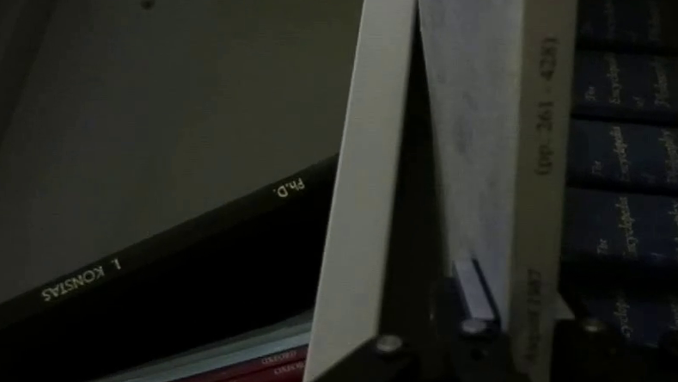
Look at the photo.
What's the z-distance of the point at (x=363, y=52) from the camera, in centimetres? 27.1 cm
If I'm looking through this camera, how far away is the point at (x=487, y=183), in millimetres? 141 mm
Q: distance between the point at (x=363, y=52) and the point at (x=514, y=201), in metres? 0.161 m
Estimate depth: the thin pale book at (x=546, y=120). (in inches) 4.7 in
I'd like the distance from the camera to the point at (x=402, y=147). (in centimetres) 25.8 cm
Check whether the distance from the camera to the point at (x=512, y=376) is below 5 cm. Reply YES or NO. NO
